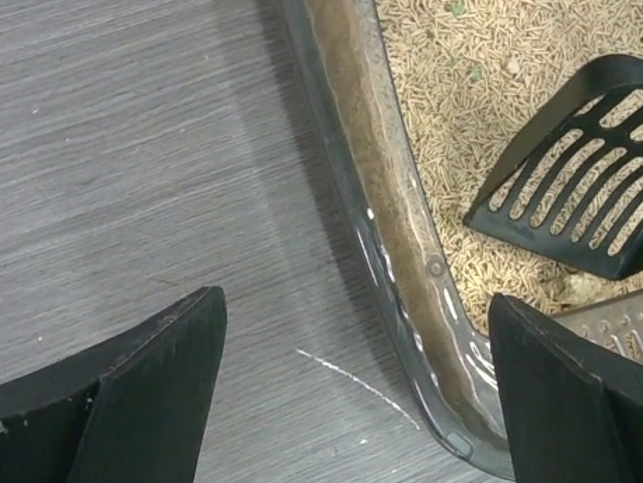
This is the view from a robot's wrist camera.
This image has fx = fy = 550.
In three-dimensional space, how far apart are the surface at 223,123 and the surface at 252,304?
approximately 9.8 cm
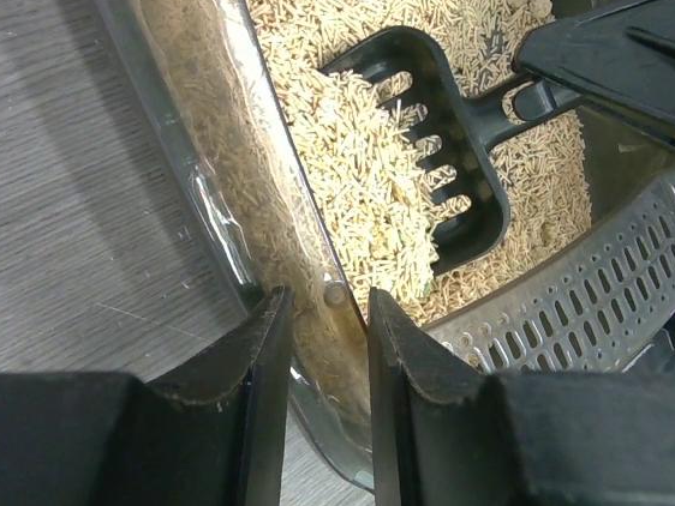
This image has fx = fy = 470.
In three-dimensional space, how far apart are the surface at 324,392 and the surface at 228,327?
approximately 7.9 cm
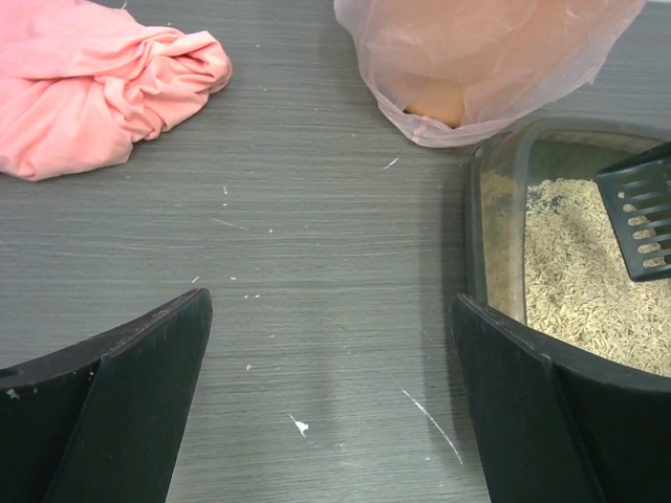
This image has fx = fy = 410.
In three-dimensional space, how far apart are the surface at 213,96 and the surface at 319,90?
approximately 12.4 cm
